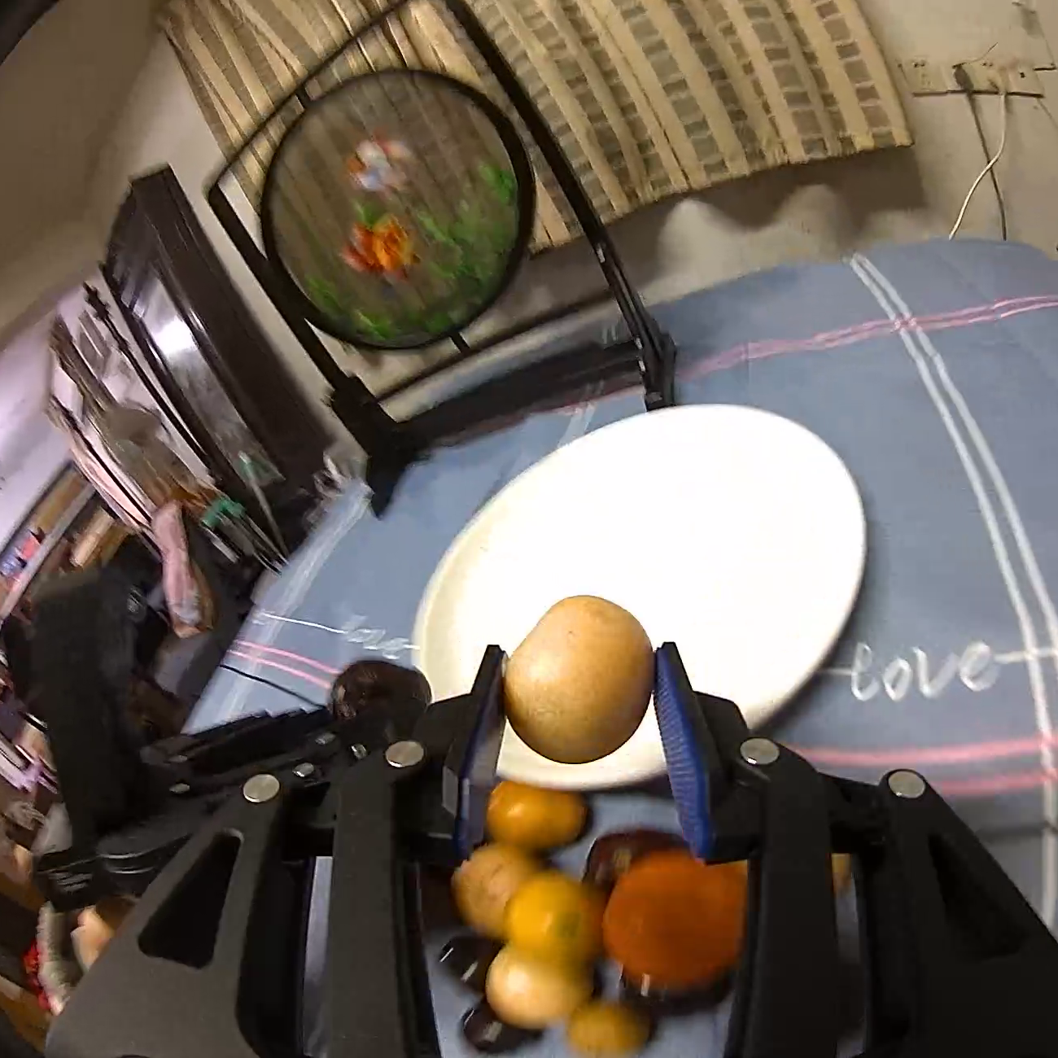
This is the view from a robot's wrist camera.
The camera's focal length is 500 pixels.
the yellow fruit at column 579, row 681 ↔ the white plate at column 719, row 523 distance (inches)	7.9
the yellow fruit at column 579, row 681 vs the white plate at column 719, row 523 farther	white plate
width across the yellow fruit at column 579, row 681 (inches)	1.2
